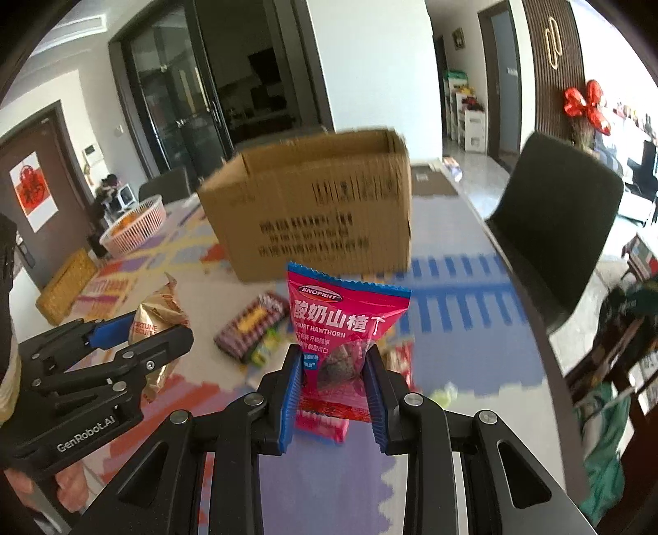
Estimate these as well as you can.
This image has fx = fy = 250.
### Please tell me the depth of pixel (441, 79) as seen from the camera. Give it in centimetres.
271.3 centimetres

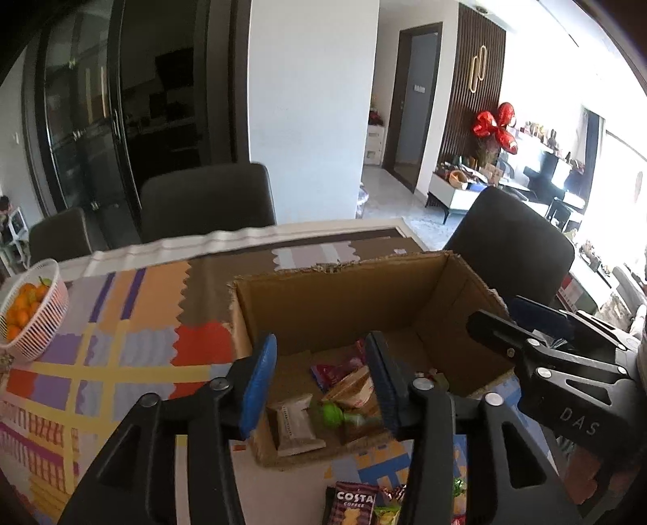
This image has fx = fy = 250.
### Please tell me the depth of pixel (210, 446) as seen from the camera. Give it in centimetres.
5.2 centimetres

